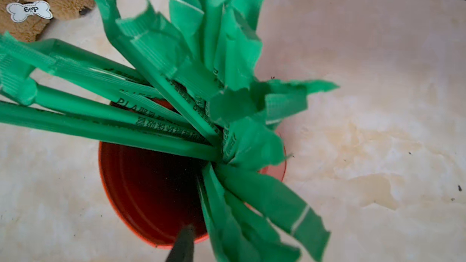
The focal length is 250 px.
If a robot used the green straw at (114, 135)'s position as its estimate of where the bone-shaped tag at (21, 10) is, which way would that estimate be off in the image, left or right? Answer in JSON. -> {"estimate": "right"}
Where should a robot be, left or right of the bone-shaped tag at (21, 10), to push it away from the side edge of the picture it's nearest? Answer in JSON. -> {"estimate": "left"}
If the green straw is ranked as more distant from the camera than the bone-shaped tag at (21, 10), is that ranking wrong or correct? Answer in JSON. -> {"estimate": "wrong"}
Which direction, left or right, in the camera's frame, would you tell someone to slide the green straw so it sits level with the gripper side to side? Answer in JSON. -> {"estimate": "right"}
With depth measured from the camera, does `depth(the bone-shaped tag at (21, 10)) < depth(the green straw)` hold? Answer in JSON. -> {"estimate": "no"}
